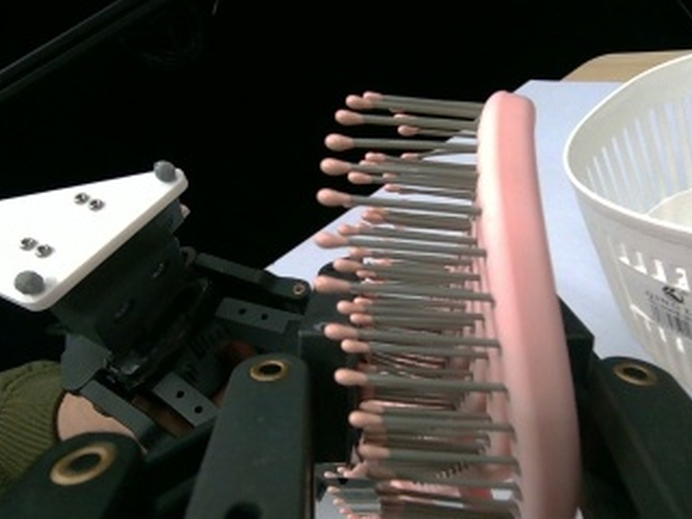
From the camera, the surface at column 154, row 308 is more distant than the surface at column 602, row 398 by 0.120 m.
The distance from the camera to the surface at column 565, row 81 is 0.502 m.
Along the camera's viewing axis, the surface at column 524, row 398 is 0.059 m out.
The image puts the surface at column 284, row 377 at a depth of 0.071 m.
The nearer to the camera, of the surface at column 654, row 124 and the surface at column 11, row 91, is the surface at column 654, row 124.
